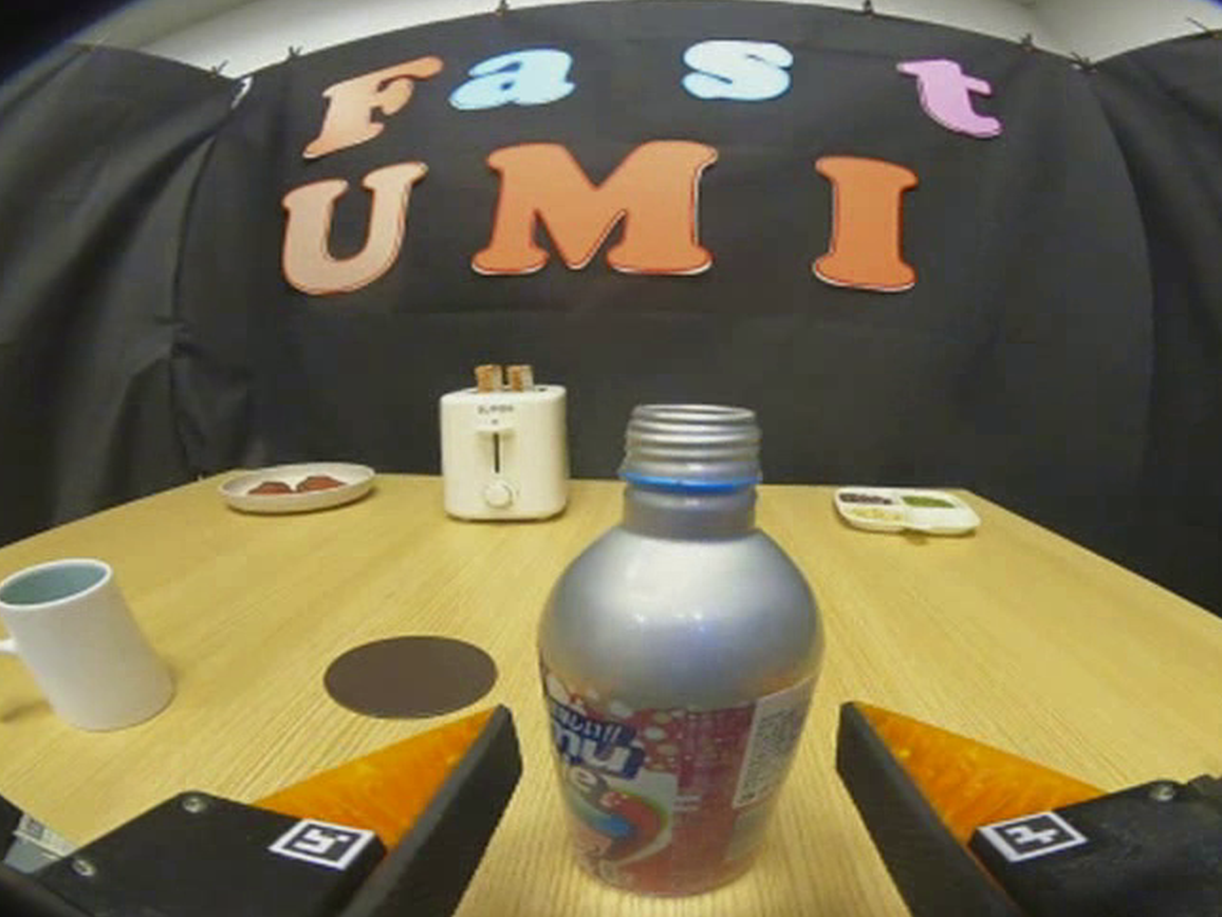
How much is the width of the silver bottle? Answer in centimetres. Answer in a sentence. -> The span of the silver bottle from edge to edge is 6.9cm.
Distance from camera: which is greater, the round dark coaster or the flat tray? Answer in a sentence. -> Of the pair the round dark coaster and the flat tray, the one farther out is the flat tray.
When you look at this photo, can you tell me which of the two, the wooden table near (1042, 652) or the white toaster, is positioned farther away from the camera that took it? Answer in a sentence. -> Given the wooden table and the white toaster, the farther one from the lens is the white toaster.
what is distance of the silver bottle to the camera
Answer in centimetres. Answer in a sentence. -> The camera sees the silver bottle at a depth of 13.4cm.
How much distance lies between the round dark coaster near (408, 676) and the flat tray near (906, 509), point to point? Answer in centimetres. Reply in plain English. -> Straight-line distance, the round dark coaster to the flat tray: 57.3cm.
